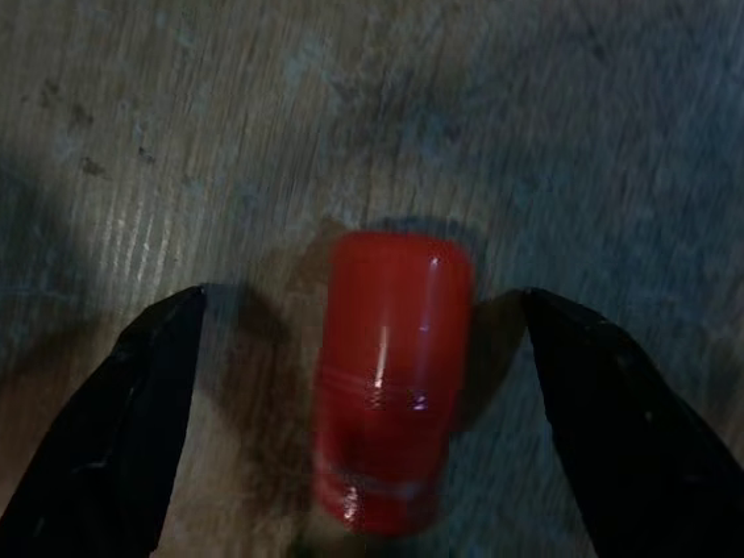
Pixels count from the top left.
Question: What's the red can at <391, 363>'s width (inches)? No need to be exact. Reply in plain English.
Answer: roughly 1 inch

Question: In this picture, how far from the camera is the red can at <391, 363> (inches)? No need to be exact. Reply in plain English.
Answer: I'd estimate 4 inches.

Question: What would the red can at <391, 363> measure tip to tip (inches)? No need to be exact. Reply in plain English.
Answer: It's about 2 inches long.

